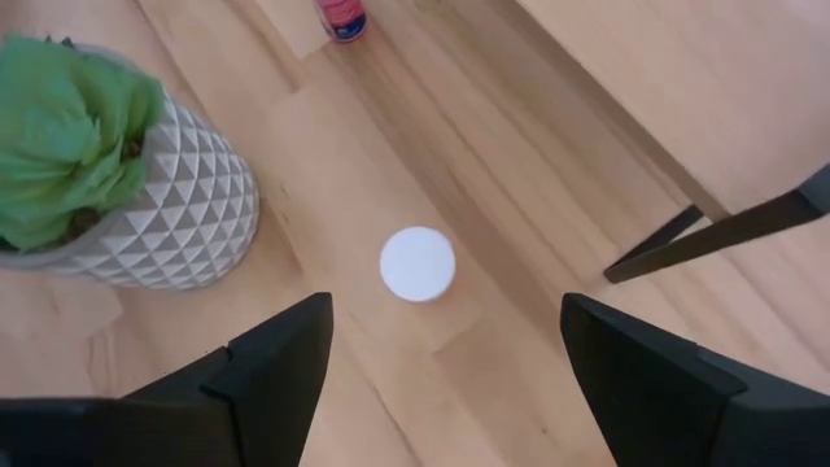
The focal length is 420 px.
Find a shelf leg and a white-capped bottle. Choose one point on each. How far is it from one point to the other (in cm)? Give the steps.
Shelf leg: pixel (720, 226), depth ≈ 16.4 cm
White-capped bottle: pixel (418, 263), depth ≈ 25.0 cm
Difference across the image ≈ 11.9 cm
Depth difference = 25.0 - 16.4 = 8.6 cm
Total distance = √(difference across the image² + depth difference²) = √(11.9² + 8.6²) = 14.7 cm
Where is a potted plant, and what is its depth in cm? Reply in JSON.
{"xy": [110, 183], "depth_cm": 19.2}
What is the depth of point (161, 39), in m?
0.39
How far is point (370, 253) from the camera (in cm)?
32.4
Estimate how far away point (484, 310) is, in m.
0.30
